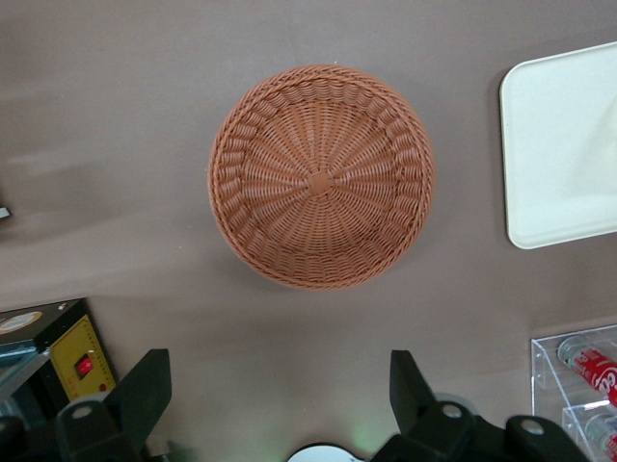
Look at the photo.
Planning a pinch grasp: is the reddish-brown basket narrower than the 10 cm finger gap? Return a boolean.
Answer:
false
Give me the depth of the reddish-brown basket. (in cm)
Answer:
52.2
